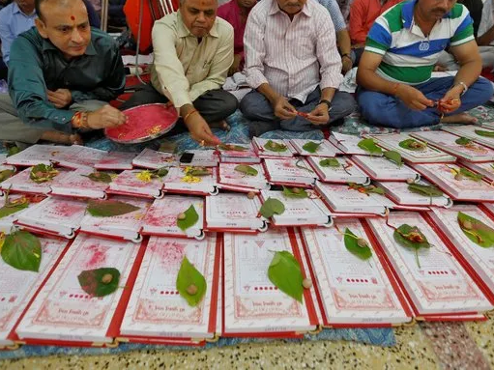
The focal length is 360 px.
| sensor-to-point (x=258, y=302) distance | 0.85 m |
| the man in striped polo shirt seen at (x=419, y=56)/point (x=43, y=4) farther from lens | the man in striped polo shirt seen at (x=419, y=56) |
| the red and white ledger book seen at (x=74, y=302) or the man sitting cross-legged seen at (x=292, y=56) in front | the red and white ledger book |
